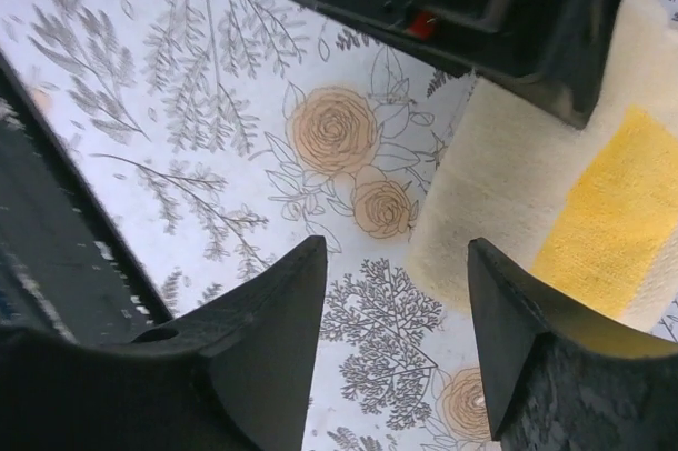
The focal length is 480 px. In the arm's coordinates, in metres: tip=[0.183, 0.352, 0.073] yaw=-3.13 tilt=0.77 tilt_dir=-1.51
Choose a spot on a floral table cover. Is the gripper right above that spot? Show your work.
Floral table cover: at (255, 129)
Going straight down, the gripper lands at: (404, 211)
Gap right in the picture ~ -0.068 m
Gap up in the picture ~ 0.037 m
Picture right, in the arm's axes = (cos(yaw), sin(yaw)) = (cos(-3.13), sin(-3.13)) = (-1.000, -0.012)
Picture up, in the arm's axes = (-sin(yaw), cos(yaw)) = (0.012, -1.000)
Move = gap right * picture right + gap up * picture up = -0.068 * (-1.000, -0.012) + 0.037 * (0.012, -1.000) = (0.068, -0.036) m
Goal = tip + move = (0.183, 0.352) + (0.068, -0.036) = (0.251, 0.316) m
Distance to move = sqrt(0.068**2 + (-0.036)**2) = 0.077 m
Lined up (within 0.02 m)? 0.077 >= 0.02, so no
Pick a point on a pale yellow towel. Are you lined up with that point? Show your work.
Pale yellow towel: at (596, 200)
Going straight down, the gripper lands at: (404, 211)
Gap right in the picture ~ 0.076 m
Gap up in the picture ~ 0.009 m
Picture right, in the arm's axes = (cos(yaw), sin(yaw)) = (cos(-3.13), sin(-3.13)) = (-1.000, -0.012)
Picture up, in the arm's axes = (-sin(yaw), cos(yaw)) = (0.012, -1.000)
Move = gap right * picture right + gap up * picture up = 0.076 * (-1.000, -0.012) + 0.009 * (0.012, -1.000) = (-0.076, -0.010) m
Goal = tip + move = (0.183, 0.352) + (-0.076, -0.010) = (0.107, 0.342) m
Distance to move = sqrt((-0.076)**2 + (-0.010)**2) = 0.077 m
Lined up (within 0.02 m)? 0.077 >= 0.02, so no
